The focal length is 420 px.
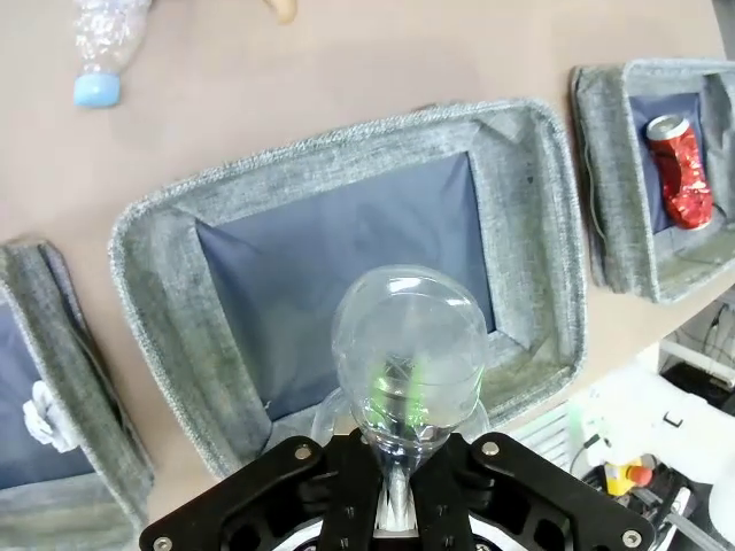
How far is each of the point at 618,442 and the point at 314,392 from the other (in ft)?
1.800

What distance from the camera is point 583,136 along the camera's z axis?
325 millimetres

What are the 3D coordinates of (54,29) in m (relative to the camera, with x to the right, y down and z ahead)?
(-0.232, -0.185, 0.197)

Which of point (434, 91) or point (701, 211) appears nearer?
point (434, 91)

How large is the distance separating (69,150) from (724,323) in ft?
10.039

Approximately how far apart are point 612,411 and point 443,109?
23.01 inches

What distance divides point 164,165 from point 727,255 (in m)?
0.553

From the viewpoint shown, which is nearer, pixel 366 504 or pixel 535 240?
pixel 366 504

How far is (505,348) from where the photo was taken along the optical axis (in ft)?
1.163

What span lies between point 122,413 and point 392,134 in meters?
0.284

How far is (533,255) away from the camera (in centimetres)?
31.2

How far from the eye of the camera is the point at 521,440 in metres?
0.602

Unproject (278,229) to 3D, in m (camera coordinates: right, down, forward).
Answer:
(-0.064, -0.036, 0.279)

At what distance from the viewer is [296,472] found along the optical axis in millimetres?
96

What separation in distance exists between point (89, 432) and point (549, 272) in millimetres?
342

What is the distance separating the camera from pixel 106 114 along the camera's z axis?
22.9 centimetres

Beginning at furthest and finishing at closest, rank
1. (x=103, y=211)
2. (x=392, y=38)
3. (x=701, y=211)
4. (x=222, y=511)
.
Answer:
(x=701, y=211) > (x=392, y=38) > (x=103, y=211) > (x=222, y=511)

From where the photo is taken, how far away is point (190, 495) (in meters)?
0.313

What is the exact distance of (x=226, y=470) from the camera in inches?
9.40

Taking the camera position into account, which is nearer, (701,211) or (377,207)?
(377,207)

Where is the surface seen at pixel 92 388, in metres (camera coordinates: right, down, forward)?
(-0.189, 0.072, 0.231)

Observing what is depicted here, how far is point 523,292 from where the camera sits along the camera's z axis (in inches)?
13.03

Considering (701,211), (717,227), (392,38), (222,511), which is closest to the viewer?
(222,511)
